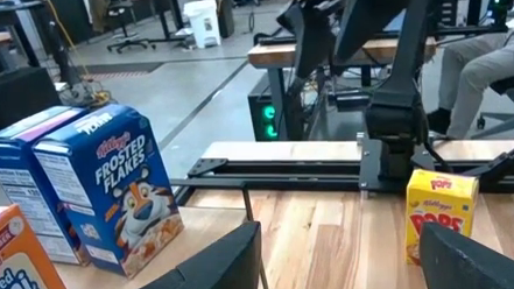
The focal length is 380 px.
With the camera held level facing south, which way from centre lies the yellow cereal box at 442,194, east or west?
west
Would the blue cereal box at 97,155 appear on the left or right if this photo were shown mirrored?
right
